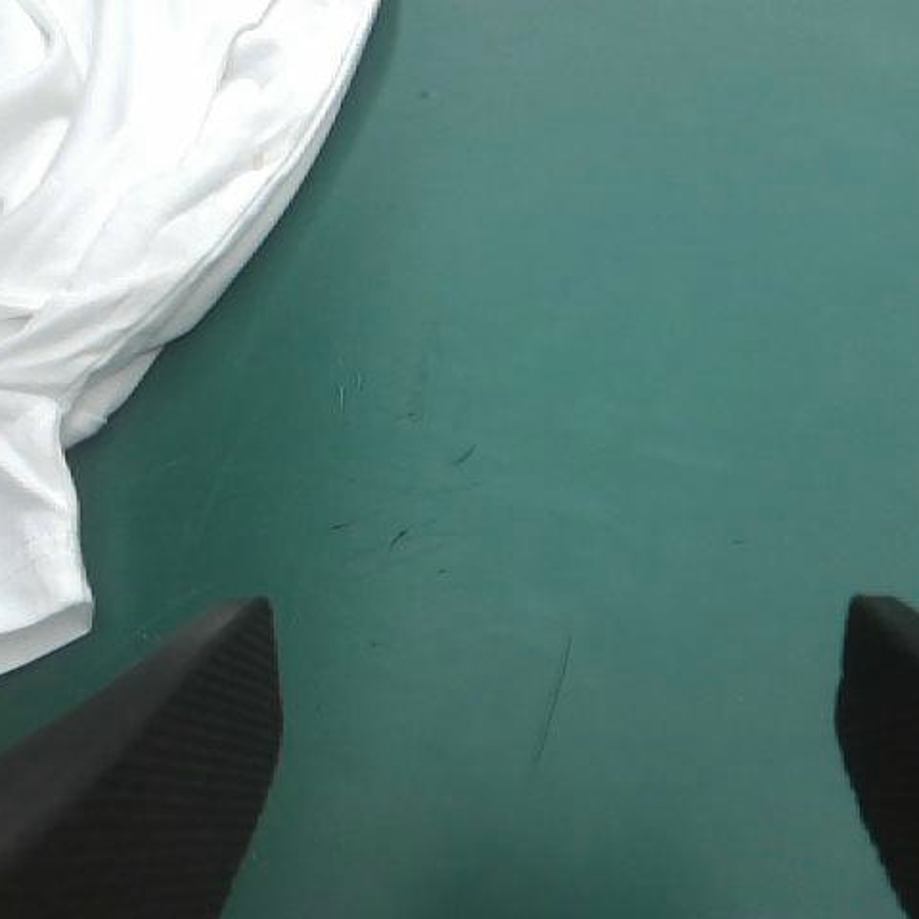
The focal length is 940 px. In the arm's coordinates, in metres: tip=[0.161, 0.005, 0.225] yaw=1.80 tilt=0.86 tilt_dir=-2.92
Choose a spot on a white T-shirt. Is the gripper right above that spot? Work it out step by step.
White T-shirt: pixel (125, 144)
Spot straight below the gripper: (533, 800)
Offset right in the picture: about -0.154 m
Offset up in the picture: about 0.222 m
Picture right, in the arm's axes = (cos(yaw), sin(yaw)) = (cos(1.80), sin(1.80)) = (-0.227, 0.974)
Picture up, in the arm's axes = (-sin(yaw), cos(yaw)) = (-0.974, -0.227)
Move = offset right * picture right + offset up * picture up = -0.154 * (-0.227, 0.974) + 0.222 * (-0.974, -0.227) = (-0.181, -0.200) m
New position = tip + move = (0.161, 0.005) + (-0.181, -0.200) = (-0.020, -0.195) m
Distance to move = sqrt((-0.181)^2 + (-0.200)^2) = 0.270 m
Lined up (within 0.02 m)? 0.270 >= 0.02, so no
